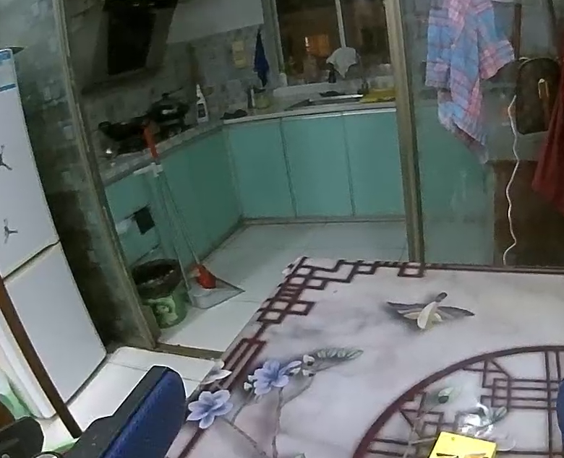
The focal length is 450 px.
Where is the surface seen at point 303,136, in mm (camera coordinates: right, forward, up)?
(124, 2750, 574)

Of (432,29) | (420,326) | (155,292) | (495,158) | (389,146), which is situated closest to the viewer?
(420,326)

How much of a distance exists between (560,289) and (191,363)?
156.0cm

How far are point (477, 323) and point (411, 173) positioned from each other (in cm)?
66.5

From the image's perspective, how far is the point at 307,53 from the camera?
10.186 feet

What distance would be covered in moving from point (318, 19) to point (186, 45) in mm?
1096

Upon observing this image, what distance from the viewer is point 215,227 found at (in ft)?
9.44

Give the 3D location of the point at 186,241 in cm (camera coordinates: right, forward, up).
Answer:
(-52.9, 243.8, -6.7)

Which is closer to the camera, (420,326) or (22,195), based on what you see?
(420,326)

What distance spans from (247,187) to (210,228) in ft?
1.43

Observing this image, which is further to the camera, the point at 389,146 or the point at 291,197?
the point at 291,197

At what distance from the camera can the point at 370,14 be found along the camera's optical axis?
110.70 inches

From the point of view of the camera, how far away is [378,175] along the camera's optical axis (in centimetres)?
266.4

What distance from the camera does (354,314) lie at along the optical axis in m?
0.64

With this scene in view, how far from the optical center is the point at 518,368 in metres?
0.46

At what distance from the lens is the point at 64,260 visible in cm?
178.1

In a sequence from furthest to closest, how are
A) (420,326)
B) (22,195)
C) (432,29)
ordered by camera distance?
(22,195) → (432,29) → (420,326)

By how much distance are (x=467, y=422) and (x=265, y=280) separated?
1975 mm

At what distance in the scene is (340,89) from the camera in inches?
117.71

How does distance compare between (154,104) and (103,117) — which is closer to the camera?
(103,117)

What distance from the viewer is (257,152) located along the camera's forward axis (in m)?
2.92

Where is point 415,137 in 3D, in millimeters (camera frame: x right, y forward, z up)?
(349, 1133, 246)

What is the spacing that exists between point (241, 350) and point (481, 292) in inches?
14.56
